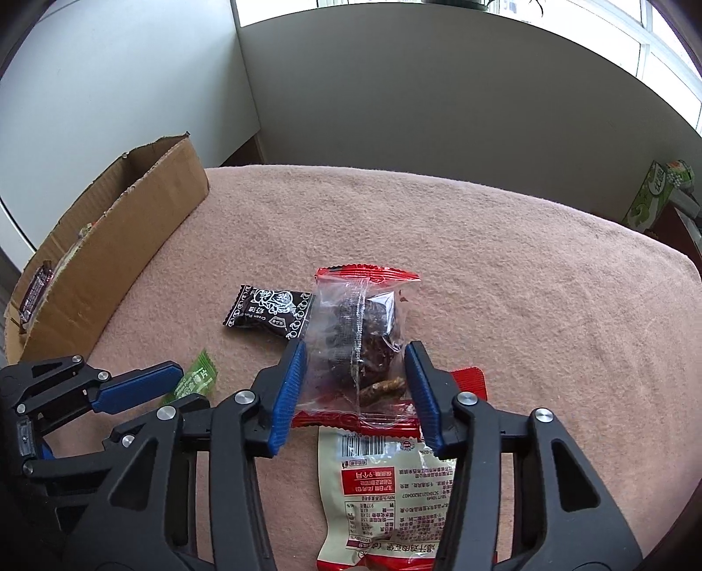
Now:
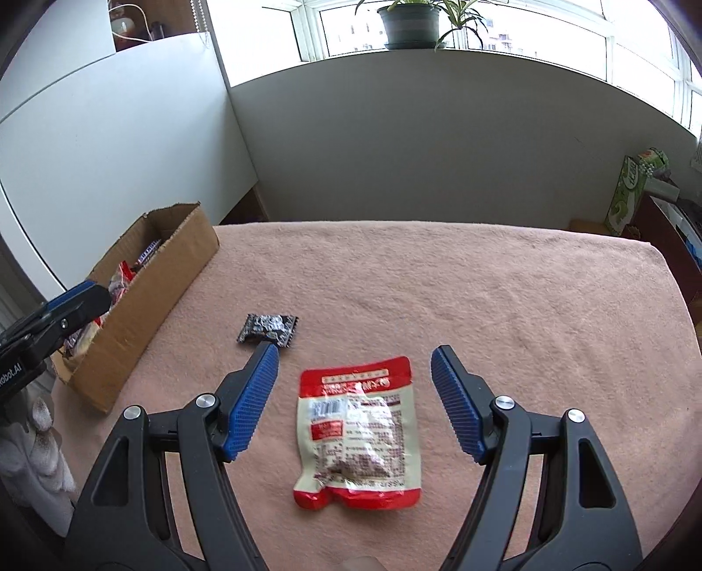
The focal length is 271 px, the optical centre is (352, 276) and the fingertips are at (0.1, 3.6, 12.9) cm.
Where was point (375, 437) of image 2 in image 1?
[438, 490]
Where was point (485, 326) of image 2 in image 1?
[563, 329]
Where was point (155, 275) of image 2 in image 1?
[121, 224]
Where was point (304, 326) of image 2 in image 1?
[325, 310]
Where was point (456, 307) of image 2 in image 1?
[531, 300]
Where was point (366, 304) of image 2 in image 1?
[416, 283]
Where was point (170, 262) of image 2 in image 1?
[142, 207]
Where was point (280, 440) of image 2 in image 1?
[291, 484]
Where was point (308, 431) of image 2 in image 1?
[337, 480]
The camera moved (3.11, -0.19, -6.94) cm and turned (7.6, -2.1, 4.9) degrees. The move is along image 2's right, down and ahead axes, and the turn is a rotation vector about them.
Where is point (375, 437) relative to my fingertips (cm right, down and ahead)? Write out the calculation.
In image 1: (438, 490)
Lens distortion: too large to triangulate
Depth by eye ≈ 13.4 cm
Right of the camera ≈ 1.3 cm
Down from the camera ≈ 9.2 cm
From the fingertips = (right, down, depth) − fingertips = (1.3, 9.2, 13.4) − (0.1, 3.6, 12.9) = (1.2, 5.6, 0.5) cm
Between the fingers? no
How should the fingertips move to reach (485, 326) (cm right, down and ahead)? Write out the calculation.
In image 1: (563, 329)
Lens distortion: too large to triangulate
Depth by eye ≈ 17.9 cm
Right of the camera ≈ 9.8 cm
Down from the camera ≈ 3.7 cm
From the fingertips = (right, down, depth) − fingertips = (9.8, 3.7, 17.9) − (0.1, 3.6, 12.9) = (9.7, 0.1, 5.0) cm
Between the fingers? no
